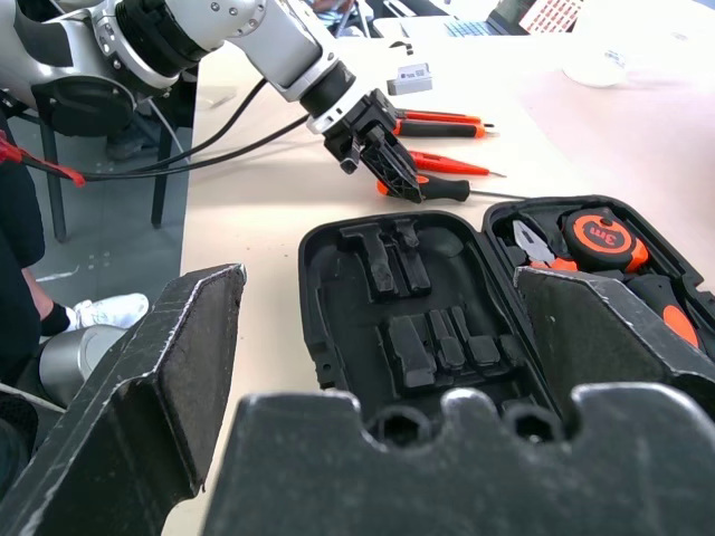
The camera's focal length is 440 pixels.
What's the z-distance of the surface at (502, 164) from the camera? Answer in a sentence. Measured from the camera, the surface at (502, 164) is 0.461 m away.
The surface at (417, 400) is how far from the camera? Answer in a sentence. Relative to the camera, the surface at (417, 400) sits at a depth of 0.269 m.
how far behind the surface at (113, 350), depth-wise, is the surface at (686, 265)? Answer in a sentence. Along the depth axis, the surface at (686, 265) lies beyond the surface at (113, 350) by 0.265 m.
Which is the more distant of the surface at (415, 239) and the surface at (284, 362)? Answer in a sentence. Between the surface at (415, 239) and the surface at (284, 362), the greater distance from the camera belongs to the surface at (415, 239).
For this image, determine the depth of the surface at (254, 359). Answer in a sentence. The depth of the surface at (254, 359) is 0.295 m.
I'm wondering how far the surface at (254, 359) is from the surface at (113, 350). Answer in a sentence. The 3D distance between the surface at (113, 350) and the surface at (254, 359) comes to 0.241 m.
